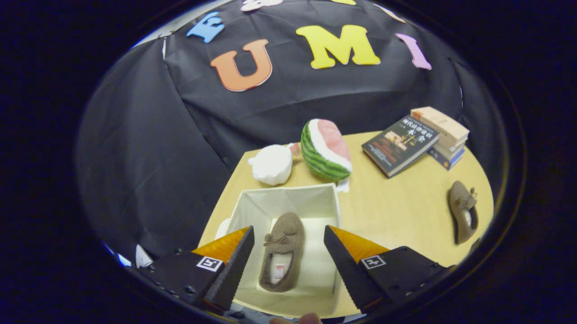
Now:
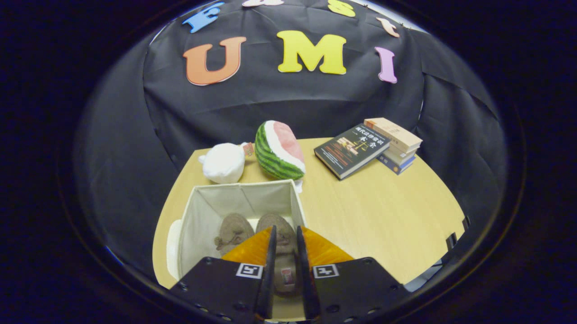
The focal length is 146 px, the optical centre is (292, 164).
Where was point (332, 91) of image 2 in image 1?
[372, 82]
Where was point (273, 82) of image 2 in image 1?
[311, 80]
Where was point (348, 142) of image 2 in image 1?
[396, 136]
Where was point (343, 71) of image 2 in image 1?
[377, 60]
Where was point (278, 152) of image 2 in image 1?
[323, 152]
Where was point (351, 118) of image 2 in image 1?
[397, 109]
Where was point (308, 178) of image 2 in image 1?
[355, 177]
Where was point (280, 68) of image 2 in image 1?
[313, 65]
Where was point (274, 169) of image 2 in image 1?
[320, 170]
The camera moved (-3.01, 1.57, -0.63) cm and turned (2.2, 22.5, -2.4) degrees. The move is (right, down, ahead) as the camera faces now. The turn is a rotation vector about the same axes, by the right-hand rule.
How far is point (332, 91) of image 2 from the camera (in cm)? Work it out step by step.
In image 1: (372, 82)
Lens distortion: too large to triangulate
Depth by eye: about 63.0 cm
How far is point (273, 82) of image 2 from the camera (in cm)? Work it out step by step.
In image 1: (311, 80)
Lens distortion: too large to triangulate
Depth by eye: about 56.9 cm
